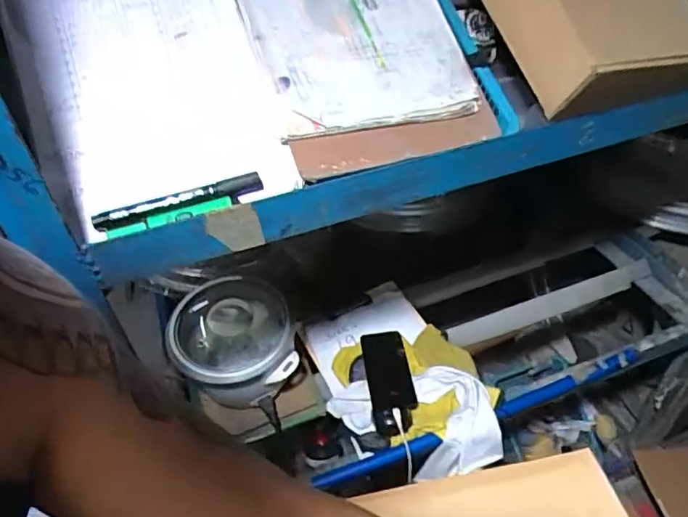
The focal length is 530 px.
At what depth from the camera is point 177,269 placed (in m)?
1.205

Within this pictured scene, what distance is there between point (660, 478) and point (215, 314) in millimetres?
1216

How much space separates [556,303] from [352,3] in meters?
0.813

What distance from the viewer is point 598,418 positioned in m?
1.534

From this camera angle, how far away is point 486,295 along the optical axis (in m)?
1.233

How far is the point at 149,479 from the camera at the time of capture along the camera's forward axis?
0.289 metres

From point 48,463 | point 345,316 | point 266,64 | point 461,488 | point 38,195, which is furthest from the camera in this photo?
point 345,316

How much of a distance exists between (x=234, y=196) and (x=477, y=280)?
84.7 cm

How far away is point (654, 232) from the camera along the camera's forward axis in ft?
4.435

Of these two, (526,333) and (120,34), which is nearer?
(120,34)

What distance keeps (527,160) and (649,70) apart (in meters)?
0.137

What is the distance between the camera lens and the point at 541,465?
0.460 m

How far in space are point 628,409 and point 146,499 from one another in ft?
5.552

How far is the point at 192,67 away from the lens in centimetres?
53.9

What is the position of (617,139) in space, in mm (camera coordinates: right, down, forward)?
(305, -132, 596)

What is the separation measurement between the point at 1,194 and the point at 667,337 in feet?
3.657

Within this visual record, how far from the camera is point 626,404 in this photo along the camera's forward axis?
1.627 meters

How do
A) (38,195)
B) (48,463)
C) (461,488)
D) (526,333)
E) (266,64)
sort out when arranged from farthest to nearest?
(526,333) > (266,64) > (461,488) > (38,195) > (48,463)

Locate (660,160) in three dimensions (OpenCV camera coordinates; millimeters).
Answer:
(725, -225, 1223)

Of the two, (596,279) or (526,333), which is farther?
(526,333)

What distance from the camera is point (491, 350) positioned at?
176.3 centimetres

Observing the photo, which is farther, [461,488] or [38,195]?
[461,488]

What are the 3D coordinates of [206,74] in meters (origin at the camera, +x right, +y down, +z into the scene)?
(-0.137, -0.183, 0.533)
